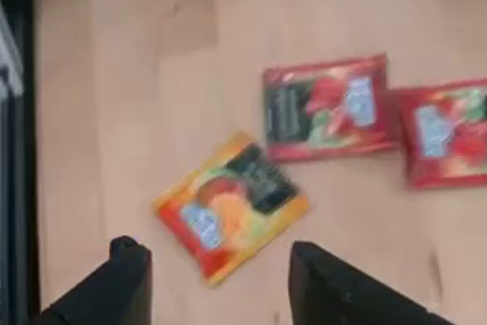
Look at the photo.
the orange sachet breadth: 0.08 metres.
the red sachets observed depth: 0.32 metres.
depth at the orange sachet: 0.33 metres.
